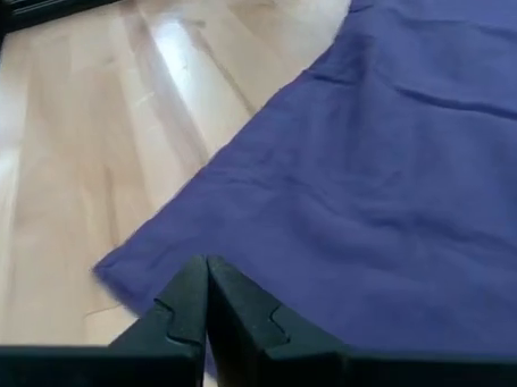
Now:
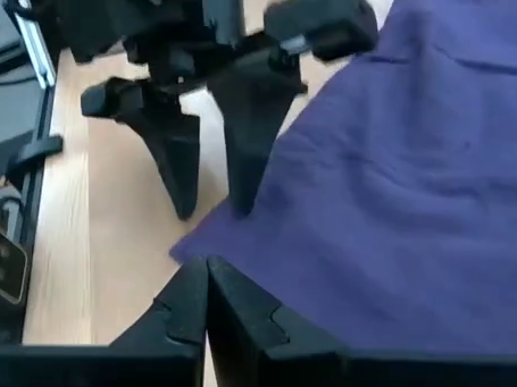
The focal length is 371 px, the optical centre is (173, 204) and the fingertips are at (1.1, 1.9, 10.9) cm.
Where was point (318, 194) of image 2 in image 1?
[250, 216]
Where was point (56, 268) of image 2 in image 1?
out of view
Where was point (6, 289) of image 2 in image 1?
out of view
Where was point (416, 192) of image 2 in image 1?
[347, 221]
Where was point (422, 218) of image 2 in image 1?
[351, 250]
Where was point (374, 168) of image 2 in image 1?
[309, 192]
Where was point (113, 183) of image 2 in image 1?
[43, 186]
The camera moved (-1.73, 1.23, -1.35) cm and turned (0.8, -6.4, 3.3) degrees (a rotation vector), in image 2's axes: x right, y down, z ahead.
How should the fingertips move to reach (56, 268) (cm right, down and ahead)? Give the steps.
Same point in image 1: out of view, so can't triangulate
Depth: about 24.6 cm
Right of the camera = (x - centre x) * depth / focal length = (56 - 173) * 24.6 / 371 = -7.8 cm
Down from the camera = (y - centre y) * depth / focal length = (268 - 204) * 24.6 / 371 = 4.2 cm
Offset = (right, down, depth) - fingertips = (-7.8, 4.2, 24.6) - (1.1, 1.9, 10.9) = (-8.9, 2.3, 13.7) cm
Between the fingers? no
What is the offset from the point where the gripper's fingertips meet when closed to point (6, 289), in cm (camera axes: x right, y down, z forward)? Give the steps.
Same point in image 1: out of view, so can't triangulate
Depth: about 21.3 cm
Right of the camera = (x - centre x) * depth / focal length = (6 - 173) * 21.3 / 371 = -9.6 cm
Down from the camera = (y - centre y) * depth / focal length = (289 - 204) * 21.3 / 371 = 4.9 cm
Offset = (right, down, depth) - fingertips = (-9.6, 4.9, 21.3) - (1.1, 1.9, 10.9) = (-10.7, 3.0, 10.4) cm
Between the fingers? no
